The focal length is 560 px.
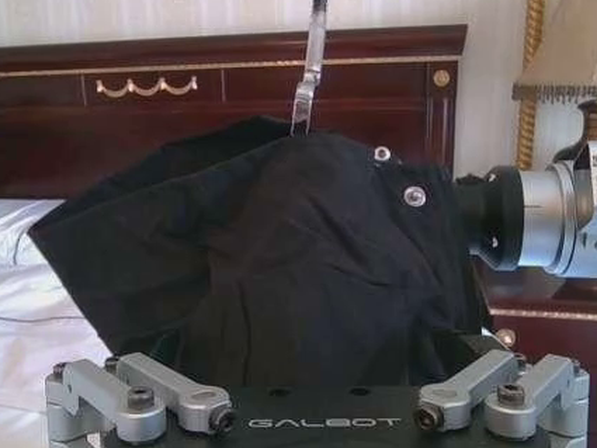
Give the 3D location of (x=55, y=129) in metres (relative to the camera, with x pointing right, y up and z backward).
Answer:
(-0.836, 0.324, -1.862)

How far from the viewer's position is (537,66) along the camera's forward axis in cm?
135.6

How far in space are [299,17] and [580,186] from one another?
149.4 cm

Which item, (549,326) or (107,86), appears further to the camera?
(107,86)

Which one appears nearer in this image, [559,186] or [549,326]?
[559,186]

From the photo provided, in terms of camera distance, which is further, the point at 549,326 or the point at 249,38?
the point at 249,38

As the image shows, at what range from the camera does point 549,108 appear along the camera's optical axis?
5.279ft

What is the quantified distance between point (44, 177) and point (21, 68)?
1.244 feet

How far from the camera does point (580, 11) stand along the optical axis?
50.26 inches

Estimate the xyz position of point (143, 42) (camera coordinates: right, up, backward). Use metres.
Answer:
(-0.490, 0.575, -1.722)

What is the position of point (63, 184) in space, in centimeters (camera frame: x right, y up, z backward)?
(-82.8, 13.9, -191.6)

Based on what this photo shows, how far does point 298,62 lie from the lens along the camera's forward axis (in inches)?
65.12

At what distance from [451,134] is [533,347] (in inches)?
26.49

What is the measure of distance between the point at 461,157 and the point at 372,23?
484 millimetres

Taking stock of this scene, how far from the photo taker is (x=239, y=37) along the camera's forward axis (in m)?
1.667

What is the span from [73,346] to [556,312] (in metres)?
0.981

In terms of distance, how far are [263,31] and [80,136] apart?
2.354 ft

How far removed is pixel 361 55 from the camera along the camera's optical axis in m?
1.613

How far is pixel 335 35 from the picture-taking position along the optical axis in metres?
1.623

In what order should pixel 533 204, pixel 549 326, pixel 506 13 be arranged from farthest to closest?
pixel 506 13 > pixel 549 326 > pixel 533 204

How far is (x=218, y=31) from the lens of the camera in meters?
1.726

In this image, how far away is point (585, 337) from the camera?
1214mm

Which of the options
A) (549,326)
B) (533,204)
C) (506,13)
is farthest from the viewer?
(506,13)
